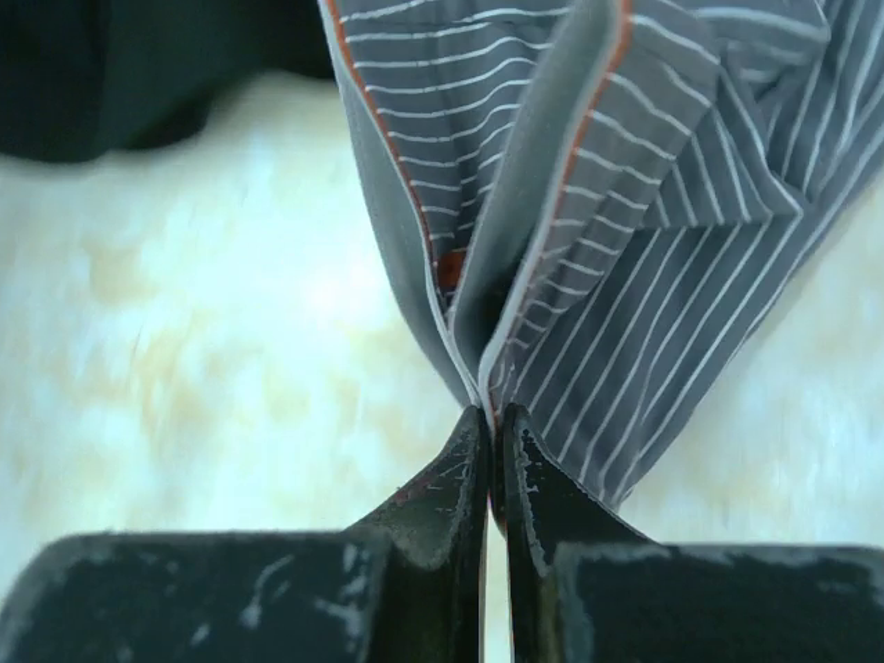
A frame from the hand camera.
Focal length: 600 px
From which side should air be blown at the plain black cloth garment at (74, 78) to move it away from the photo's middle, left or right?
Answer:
Right.
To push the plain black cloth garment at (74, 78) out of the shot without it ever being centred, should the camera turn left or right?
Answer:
Right.
